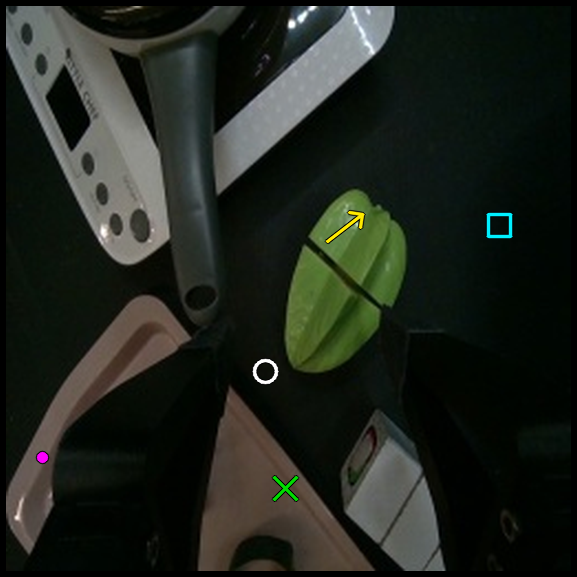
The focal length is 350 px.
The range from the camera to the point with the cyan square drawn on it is 19 centimetres.
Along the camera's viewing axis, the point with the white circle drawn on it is 20 centimetres out.
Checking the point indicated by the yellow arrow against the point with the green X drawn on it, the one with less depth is the point indicated by the yellow arrow.
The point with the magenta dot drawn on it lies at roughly 20 centimetres from the camera.
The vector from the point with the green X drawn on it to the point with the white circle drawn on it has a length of 5 centimetres.
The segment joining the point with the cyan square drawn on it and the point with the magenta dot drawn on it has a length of 28 centimetres.
